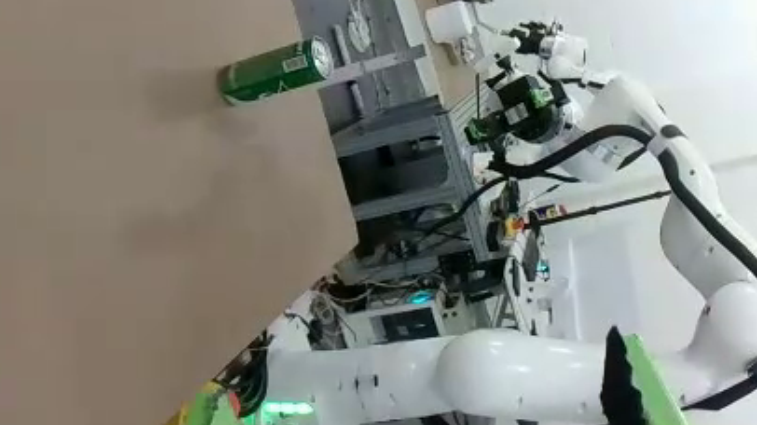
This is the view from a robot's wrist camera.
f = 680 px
**The can less wide than 2.3 centimetres? True or false?**
false

